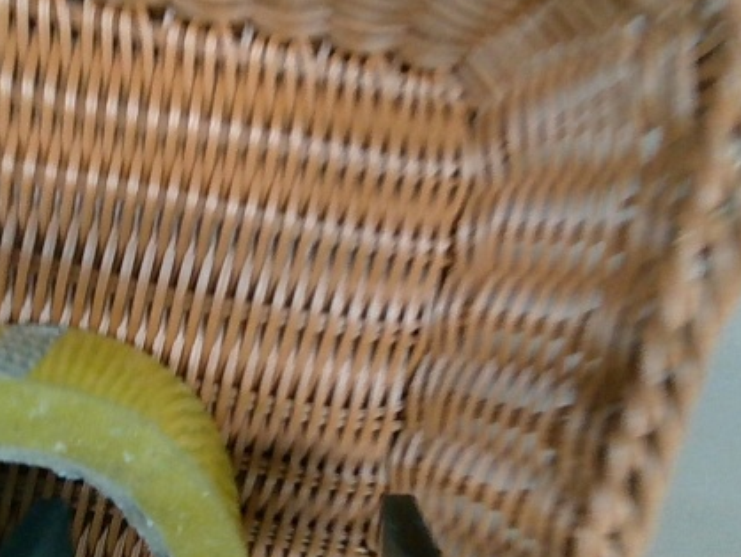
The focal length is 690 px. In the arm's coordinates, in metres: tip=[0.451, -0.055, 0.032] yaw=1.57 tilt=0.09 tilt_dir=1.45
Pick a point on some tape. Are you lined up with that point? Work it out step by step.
Tape: at (75, 403)
Where the gripper would land: (224, 522)
Gap right in the image ≈ -0.028 m
Gap up in the image ≈ 0.040 m
Image right, in the arm's axes = (cos(yaw), sin(yaw)) = (cos(1.57), sin(1.57)) = (0.001, 1.000)
Image up, in the arm's axes = (-sin(yaw), cos(yaw)) = (-1.000, 0.001)
Move = gap right · image right + gap up · image up = -0.028 · (0.001, 1.000) + 0.040 · (-1.000, 0.001) = (-0.040, -0.028) m
Goal = tip + move = (0.451, -0.055) + (-0.040, -0.028) = (0.411, -0.083) m
Length of the move = √((-0.040)² + (-0.028)²) = 0.049 m
Lined up (within 0.02 m)? 0.049 ≥ 0.02, so no
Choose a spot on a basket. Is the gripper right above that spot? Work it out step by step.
Basket: at (390, 135)
Where the gripper would land: (224, 522)
Gap right in the image ≈ 0.047 m
Gap up in the image ≈ 0.092 m
Image right, in the arm's axes = (cos(yaw), sin(yaw)) = (cos(1.57), sin(1.57)) = (0.001, 1.000)
Image up, in the arm's axes = (-sin(yaw), cos(yaw)) = (-1.000, 0.001)
Move = gap right · image right + gap up · image up = 0.047 · (0.001, 1.000) + 0.092 · (-1.000, 0.001) = (-0.092, 0.047) m
Goal = tip + move = (0.451, -0.055) + (-0.092, 0.047) = (0.359, -0.008) m
Length of the move = √((-0.092)² + 0.047²) = 0.103 m
Lined up (within 0.02 m)? 0.103 ≥ 0.02, so no
